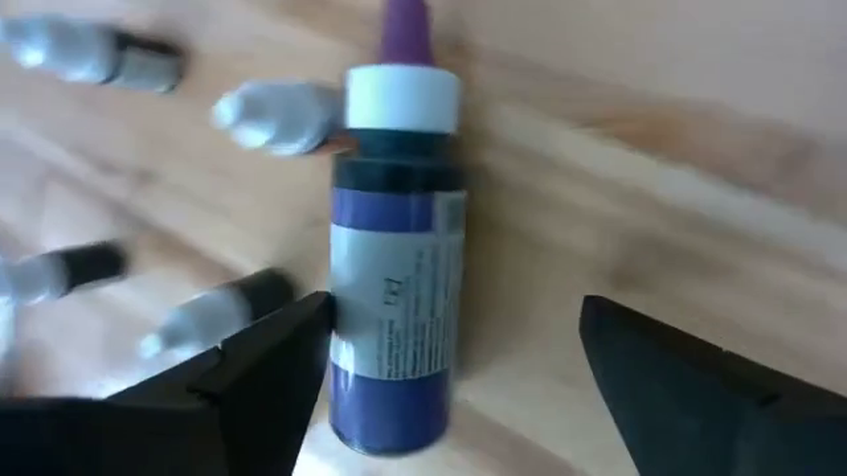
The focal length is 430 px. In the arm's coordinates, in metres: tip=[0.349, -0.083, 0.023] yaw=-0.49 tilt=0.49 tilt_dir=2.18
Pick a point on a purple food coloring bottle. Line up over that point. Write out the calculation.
Purple food coloring bottle: pixel (391, 266)
Spot straight below the gripper: (466, 315)
Offset right in the picture ≈ -0.011 m
Offset up in the picture ≈ 0.016 m
Picture right, in the arm's axes = (cos(yaw), sin(yaw)) = (cos(-0.49), sin(-0.49)) = (0.882, -0.471)
Picture up, in the arm's axes = (-sin(yaw), cos(yaw)) = (0.471, 0.882)
Move = offset right × picture right + offset up × picture up = -0.011 × (0.882, -0.471) + 0.016 × (0.471, 0.882) = (-0.002, 0.019) m
Target = tip + move = (0.349, -0.083) + (-0.002, 0.019) = (0.347, -0.064) m
Distance to move = √((-0.002)² + 0.019²) = 0.019 m
Lined up already (within 0.02 m)? 0.019 < 0.02, so yes
